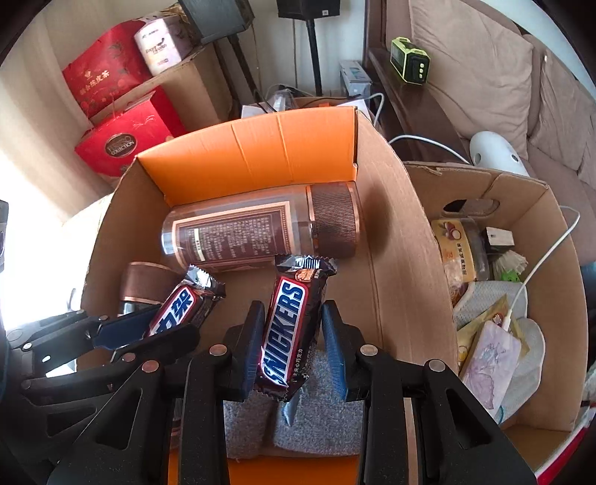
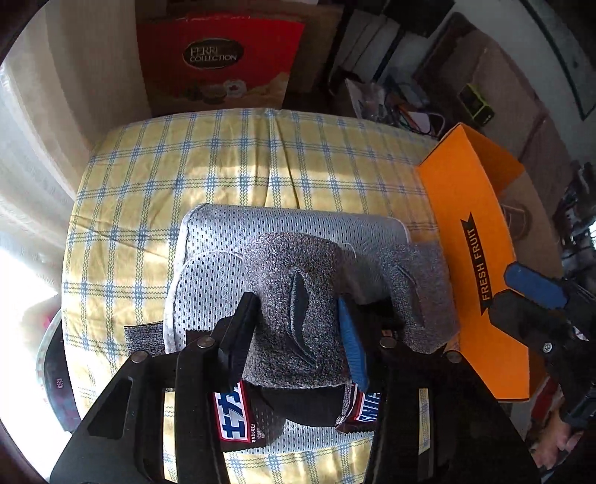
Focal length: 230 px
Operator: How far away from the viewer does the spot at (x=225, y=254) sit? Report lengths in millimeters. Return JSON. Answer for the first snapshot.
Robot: {"estimate_mm": 169}
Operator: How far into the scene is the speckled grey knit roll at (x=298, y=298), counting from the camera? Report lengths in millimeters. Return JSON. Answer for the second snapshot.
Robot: {"estimate_mm": 108}
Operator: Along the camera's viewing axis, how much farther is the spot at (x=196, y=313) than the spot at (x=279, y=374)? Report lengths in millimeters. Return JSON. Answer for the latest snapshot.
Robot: {"estimate_mm": 32}
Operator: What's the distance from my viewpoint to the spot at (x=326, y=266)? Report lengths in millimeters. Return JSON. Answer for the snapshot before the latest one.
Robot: {"estimate_mm": 127}
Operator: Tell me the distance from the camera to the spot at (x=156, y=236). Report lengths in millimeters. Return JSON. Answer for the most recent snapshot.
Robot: {"estimate_mm": 158}
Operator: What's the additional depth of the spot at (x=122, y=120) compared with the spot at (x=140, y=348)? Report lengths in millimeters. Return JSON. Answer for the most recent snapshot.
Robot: {"estimate_mm": 115}
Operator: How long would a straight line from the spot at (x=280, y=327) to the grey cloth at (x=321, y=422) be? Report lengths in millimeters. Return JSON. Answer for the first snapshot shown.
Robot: {"estimate_mm": 90}
